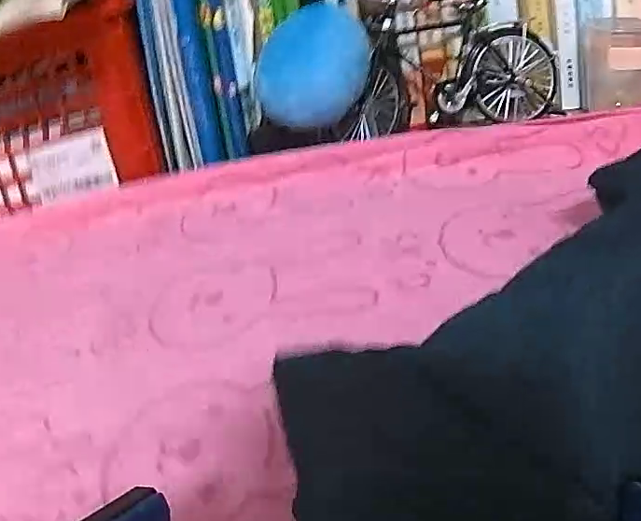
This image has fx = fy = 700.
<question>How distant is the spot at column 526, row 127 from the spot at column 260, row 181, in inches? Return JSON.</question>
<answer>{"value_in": 6.3}</answer>
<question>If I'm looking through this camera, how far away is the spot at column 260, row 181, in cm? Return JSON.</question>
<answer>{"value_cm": 40.8}</answer>
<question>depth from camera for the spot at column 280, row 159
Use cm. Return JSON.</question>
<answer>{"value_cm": 40.7}</answer>
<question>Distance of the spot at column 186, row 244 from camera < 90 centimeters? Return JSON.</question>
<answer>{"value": true}</answer>
